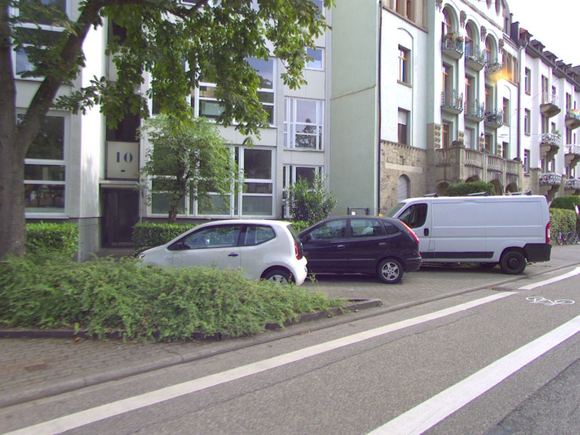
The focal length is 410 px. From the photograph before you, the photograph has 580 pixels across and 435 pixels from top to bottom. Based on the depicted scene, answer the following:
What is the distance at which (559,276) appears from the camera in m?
11.5

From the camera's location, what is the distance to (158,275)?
6269mm

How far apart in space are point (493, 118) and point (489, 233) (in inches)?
871

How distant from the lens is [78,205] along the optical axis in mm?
11728

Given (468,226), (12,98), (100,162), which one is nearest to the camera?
(12,98)

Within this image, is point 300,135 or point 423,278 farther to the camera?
point 300,135

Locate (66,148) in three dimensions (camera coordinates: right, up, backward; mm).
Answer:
(-6440, 1925, -11677)

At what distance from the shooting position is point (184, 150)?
13.3 m

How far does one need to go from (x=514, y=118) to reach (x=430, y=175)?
1448cm

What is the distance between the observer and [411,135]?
942 inches

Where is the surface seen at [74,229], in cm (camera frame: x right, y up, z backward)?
(-581, -31, -1099)

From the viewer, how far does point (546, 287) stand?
967cm

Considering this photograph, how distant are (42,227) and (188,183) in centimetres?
679

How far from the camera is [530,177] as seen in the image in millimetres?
36960

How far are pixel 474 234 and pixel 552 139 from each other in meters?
32.3

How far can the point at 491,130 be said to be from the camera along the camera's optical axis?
30.2 metres

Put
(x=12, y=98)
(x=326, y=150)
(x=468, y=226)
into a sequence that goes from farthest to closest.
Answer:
(x=326, y=150), (x=468, y=226), (x=12, y=98)

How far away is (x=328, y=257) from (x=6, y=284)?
654cm

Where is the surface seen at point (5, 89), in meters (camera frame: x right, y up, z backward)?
(-4.26, 1.84, -6.03)

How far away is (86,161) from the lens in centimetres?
1245

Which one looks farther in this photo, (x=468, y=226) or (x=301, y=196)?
(x=301, y=196)

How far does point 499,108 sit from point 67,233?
95.1 feet

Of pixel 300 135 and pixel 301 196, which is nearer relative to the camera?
pixel 301 196
